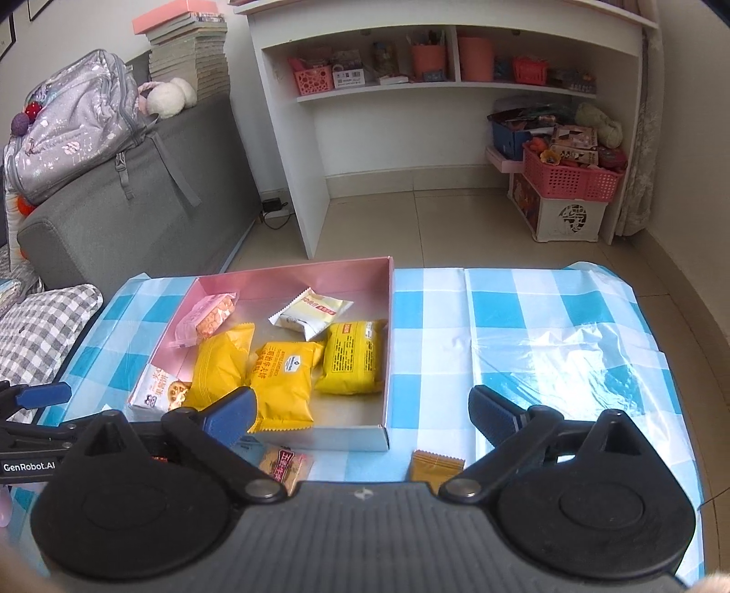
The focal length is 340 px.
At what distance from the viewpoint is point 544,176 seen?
78.7 centimetres

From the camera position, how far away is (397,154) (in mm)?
1165

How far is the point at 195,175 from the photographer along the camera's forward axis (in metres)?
0.789

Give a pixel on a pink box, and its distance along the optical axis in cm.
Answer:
[292,278], 39.4 cm

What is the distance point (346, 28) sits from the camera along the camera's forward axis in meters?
0.549

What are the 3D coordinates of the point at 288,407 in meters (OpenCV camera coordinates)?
(-0.054, 0.072, 0.241)

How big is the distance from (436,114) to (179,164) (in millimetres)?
854

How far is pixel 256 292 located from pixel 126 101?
50.7cm

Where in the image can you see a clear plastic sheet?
(570,351)

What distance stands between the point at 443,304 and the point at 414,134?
0.975 meters

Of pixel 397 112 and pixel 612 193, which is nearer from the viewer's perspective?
pixel 612 193

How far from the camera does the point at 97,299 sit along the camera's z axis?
1.487 feet

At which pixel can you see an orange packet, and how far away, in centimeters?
(436, 465), 23.4 centimeters

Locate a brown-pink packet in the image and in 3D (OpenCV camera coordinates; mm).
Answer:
[285, 470], at (-58, 122, 235)

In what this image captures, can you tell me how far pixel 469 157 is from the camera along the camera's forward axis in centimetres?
114.5

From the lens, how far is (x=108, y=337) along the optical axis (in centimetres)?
41.1

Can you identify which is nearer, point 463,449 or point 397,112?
point 463,449

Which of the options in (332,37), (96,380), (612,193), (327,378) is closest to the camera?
(327,378)

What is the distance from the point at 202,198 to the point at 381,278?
705 mm

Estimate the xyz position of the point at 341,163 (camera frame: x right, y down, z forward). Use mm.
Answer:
(-77, -554, 1199)

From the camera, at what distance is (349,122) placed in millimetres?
1080
